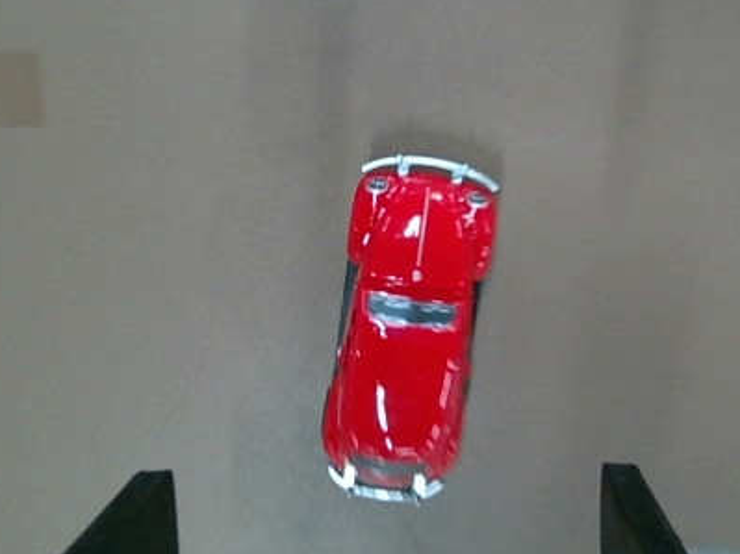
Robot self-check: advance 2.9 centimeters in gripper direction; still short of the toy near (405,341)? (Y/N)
Y
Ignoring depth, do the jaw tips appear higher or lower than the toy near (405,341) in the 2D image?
lower
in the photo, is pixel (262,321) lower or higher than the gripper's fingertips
higher
